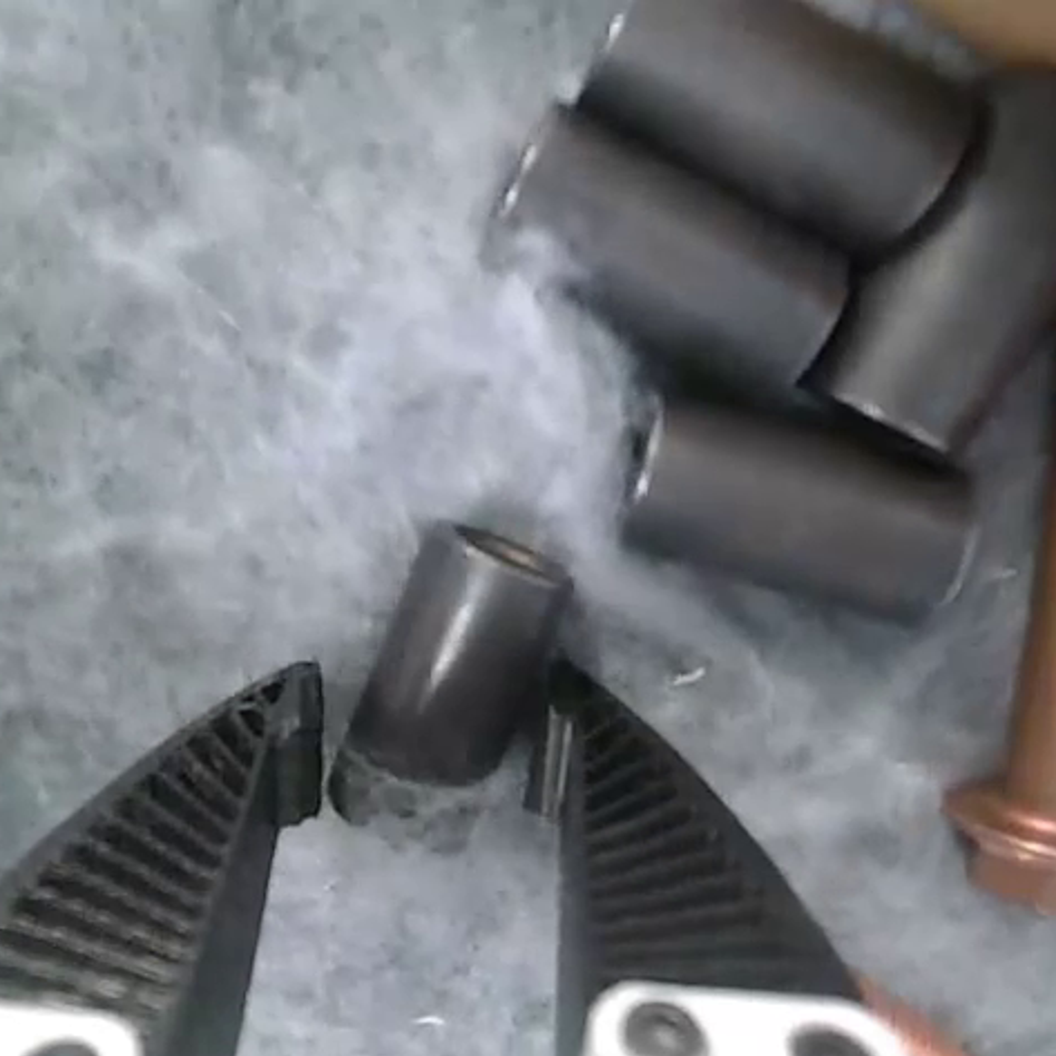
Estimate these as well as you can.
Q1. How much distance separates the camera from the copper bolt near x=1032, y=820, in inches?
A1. Roughly 4.5 inches.

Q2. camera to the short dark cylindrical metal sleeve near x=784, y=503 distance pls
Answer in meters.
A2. Roughly 0.106 meters.

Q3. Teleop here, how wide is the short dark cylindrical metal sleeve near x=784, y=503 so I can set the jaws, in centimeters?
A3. Roughly 1.8 centimeters.

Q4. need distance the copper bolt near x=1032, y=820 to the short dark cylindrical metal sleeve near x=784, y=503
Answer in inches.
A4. Roughly 1.9 inches.

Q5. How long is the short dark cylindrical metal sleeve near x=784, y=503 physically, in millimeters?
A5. Roughly 36 millimeters.

